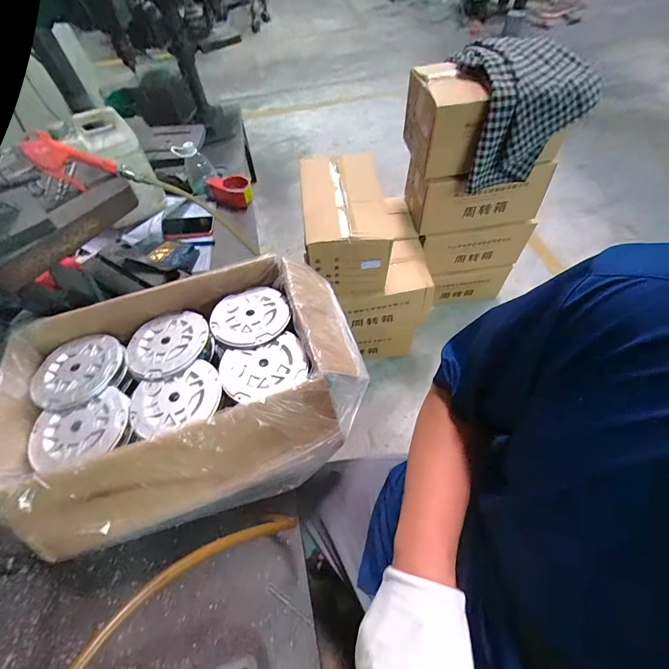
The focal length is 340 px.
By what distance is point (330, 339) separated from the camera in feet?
1.80

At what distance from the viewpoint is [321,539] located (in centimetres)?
57.6

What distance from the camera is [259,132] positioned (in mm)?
2337

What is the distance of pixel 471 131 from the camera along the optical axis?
933mm

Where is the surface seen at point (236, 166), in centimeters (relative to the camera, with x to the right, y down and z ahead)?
(-51.6, -88.6, 179.6)

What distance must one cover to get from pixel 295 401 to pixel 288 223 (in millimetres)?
1793

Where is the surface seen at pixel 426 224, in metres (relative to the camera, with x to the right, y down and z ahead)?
(0.321, -0.388, 1.200)

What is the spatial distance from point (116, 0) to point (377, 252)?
979 millimetres

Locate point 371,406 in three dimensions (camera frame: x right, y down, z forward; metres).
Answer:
(0.153, 0.301, 1.422)

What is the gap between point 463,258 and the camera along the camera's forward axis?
1.37 metres

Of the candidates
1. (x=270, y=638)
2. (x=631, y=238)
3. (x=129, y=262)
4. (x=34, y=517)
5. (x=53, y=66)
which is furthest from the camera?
(x=631, y=238)

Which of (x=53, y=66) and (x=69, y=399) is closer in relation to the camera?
(x=69, y=399)

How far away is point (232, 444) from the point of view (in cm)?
46.3

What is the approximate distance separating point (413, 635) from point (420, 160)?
1.27 meters

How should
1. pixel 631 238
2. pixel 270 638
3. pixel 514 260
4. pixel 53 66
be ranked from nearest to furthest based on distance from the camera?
pixel 270 638 < pixel 53 66 < pixel 514 260 < pixel 631 238

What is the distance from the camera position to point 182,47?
4.737ft

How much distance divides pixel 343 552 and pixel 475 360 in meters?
0.41

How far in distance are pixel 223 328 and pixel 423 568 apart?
439mm

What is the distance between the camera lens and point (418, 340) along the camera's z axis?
148.0 centimetres

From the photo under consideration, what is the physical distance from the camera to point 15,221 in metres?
0.51

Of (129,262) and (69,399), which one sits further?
(129,262)

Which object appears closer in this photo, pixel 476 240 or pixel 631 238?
pixel 476 240

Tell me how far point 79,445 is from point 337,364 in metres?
0.38
